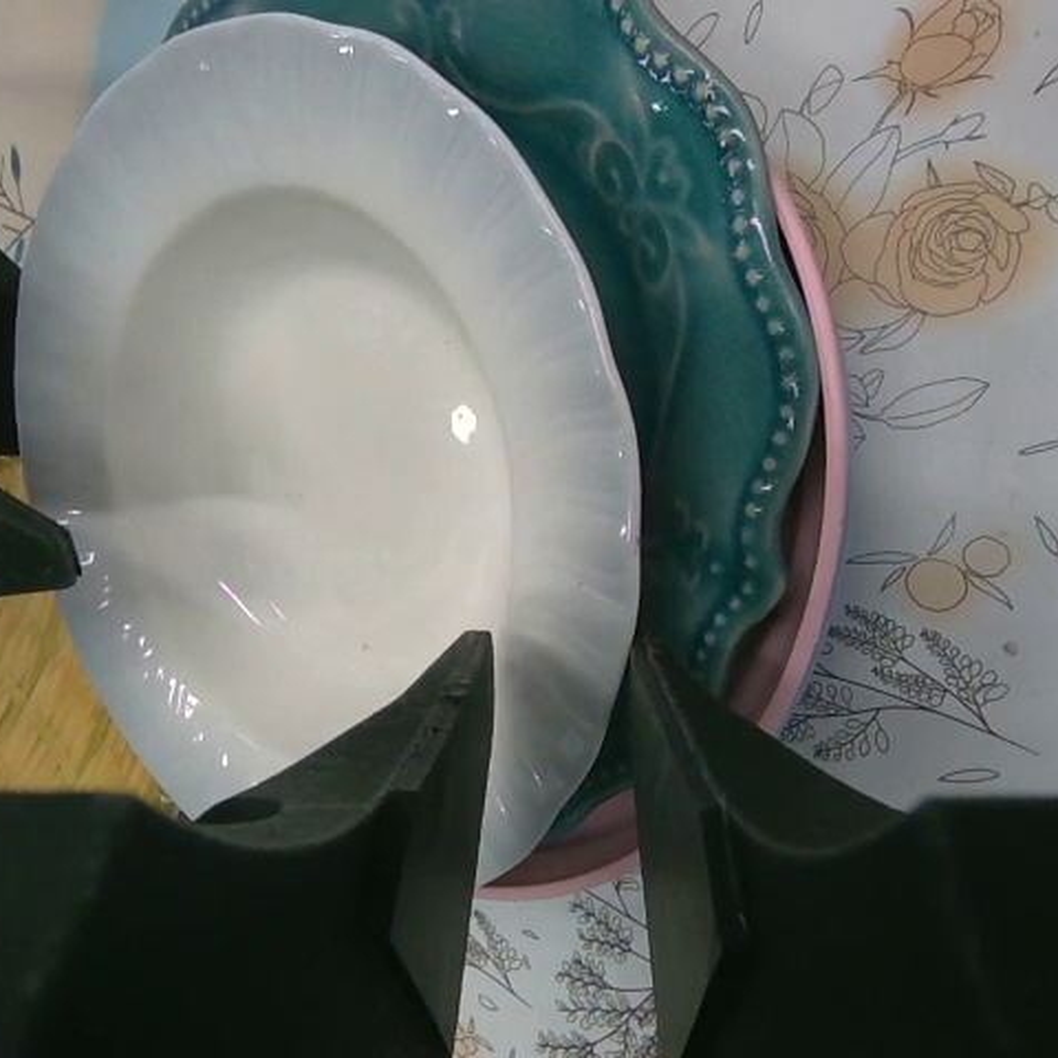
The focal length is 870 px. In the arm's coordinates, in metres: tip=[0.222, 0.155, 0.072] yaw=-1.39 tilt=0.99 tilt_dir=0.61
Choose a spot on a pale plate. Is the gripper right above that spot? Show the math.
Pale plate: at (329, 435)
Going straight down, the gripper lands at: (559, 650)
Offset right in the picture ≈ -0.072 m
Offset up in the picture ≈ 0.043 m
Picture right, in the arm's axes = (cos(yaw), sin(yaw)) = (cos(-1.39), sin(-1.39)) = (0.180, -0.984)
Picture up, in the arm's axes = (-sin(yaw), cos(yaw)) = (0.984, 0.180)
Move = offset right * picture right + offset up * picture up = -0.072 * (0.180, -0.984) + 0.043 * (0.984, 0.180) = (0.029, 0.079) m
Target = tip + move = (0.222, 0.155) + (0.029, 0.079) = (0.251, 0.234) m
Length of the move = sqrt(0.029^2 + 0.079^2) = 0.084 m
Lined up (within 0.02 m)? 0.084 >= 0.02, so no
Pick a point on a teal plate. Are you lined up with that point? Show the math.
Teal plate: at (642, 144)
Going straight down, the gripper lands at: (559, 650)
Offset right in the picture ≈ 0.011 m
Offset up in the picture ≈ 0.088 m
Picture right, in the arm's axes = (cos(yaw), sin(yaw)) = (cos(-1.39), sin(-1.39)) = (0.180, -0.984)
Picture up, in the arm's axes = (-sin(yaw), cos(yaw)) = (0.984, 0.180)
Move = offset right * picture right + offset up * picture up = 0.011 * (0.180, -0.984) + 0.088 * (0.984, 0.180) = (0.089, 0.005) m
Target = tip + move = (0.222, 0.155) + (0.089, 0.005) = (0.311, 0.160) m
Length of the move = sqrt(0.089^2 + 0.005^2) = 0.089 m
Lined up (within 0.02 m)? 0.089 >= 0.02, so no
